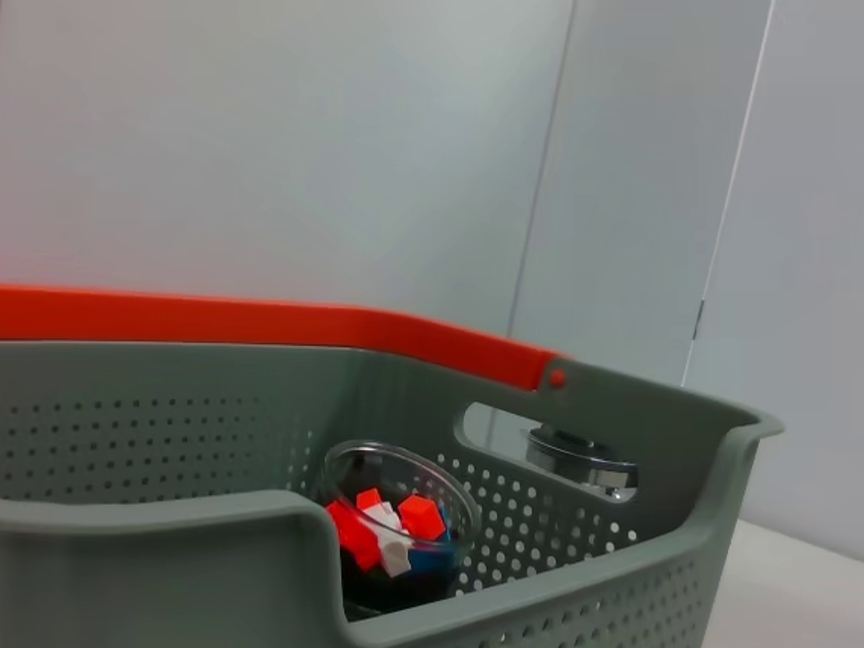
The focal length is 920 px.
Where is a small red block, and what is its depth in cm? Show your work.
Position in the image: (419, 512)
Edges: (404, 499), (440, 535)
Span in pixels = sqrt((440 - 404)^2 + (535 - 499)^2) = 51 px
True span: about 2.2 cm
Distance = focal length * true span / span in pixels = 920 * 2.2 / 51 = 39.7 cm
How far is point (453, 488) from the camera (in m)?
0.424
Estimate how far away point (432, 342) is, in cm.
52.7
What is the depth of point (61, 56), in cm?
39.8
